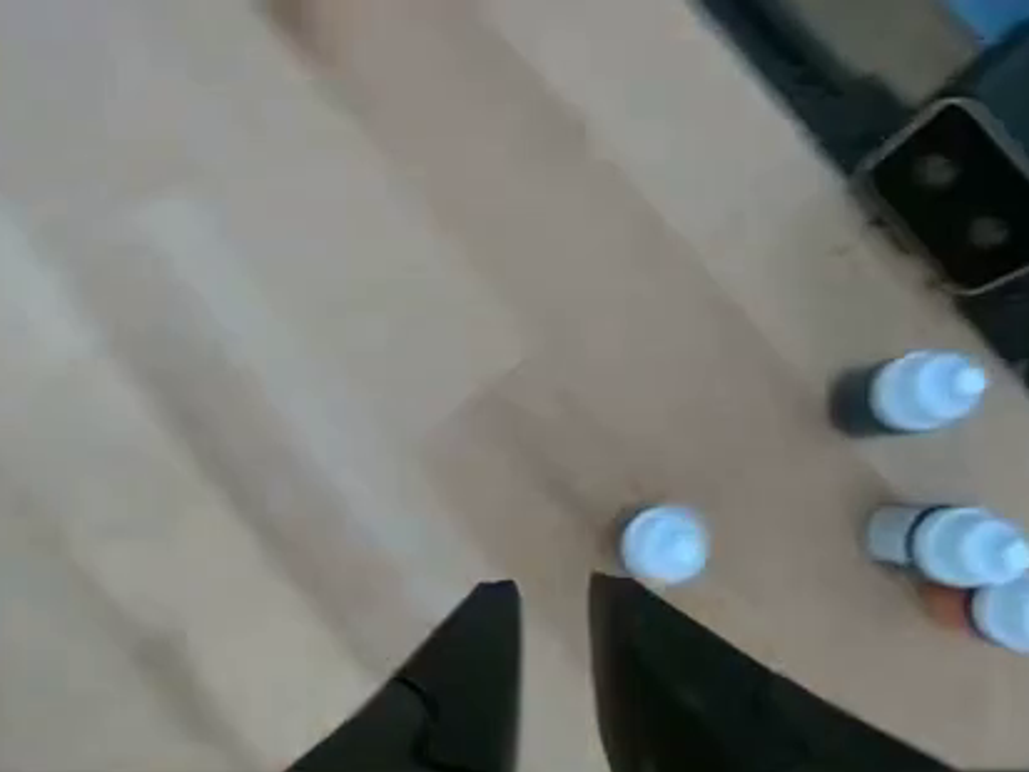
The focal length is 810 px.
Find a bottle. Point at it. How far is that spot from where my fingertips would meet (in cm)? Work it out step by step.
Where the fingertips would meet: pixel (547, 598), depth ≈ 11.0 cm
Bottle: pixel (967, 549), depth ≈ 16.9 cm
Ahead = object depth - fingertip depth = 16.9 - 11.0 = 5.9 cm
Right of the fingertips ≈ 9.5 cm
Down from the fingertips ≈ 0.0 cm
Total distance = sqrt(ahead^2 + right^2 + down^2) = sqrt(5.9^2 + 9.5^2 + 0.0^2) = 11.2 cm
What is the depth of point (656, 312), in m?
0.214
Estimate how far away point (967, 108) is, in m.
0.164
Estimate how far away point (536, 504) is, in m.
0.214
